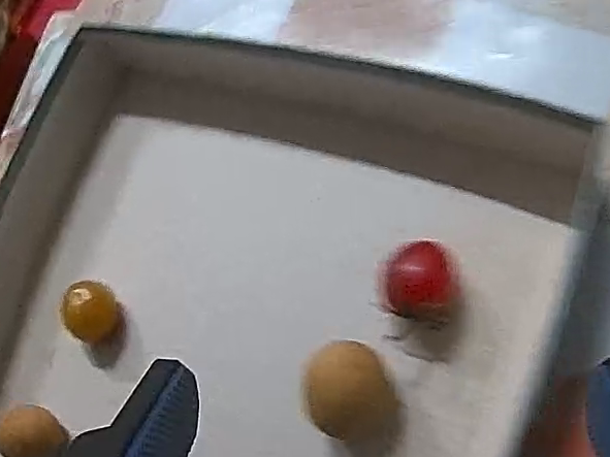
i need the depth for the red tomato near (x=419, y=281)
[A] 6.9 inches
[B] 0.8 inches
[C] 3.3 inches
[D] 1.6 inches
A
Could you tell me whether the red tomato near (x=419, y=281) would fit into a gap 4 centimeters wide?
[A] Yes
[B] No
A
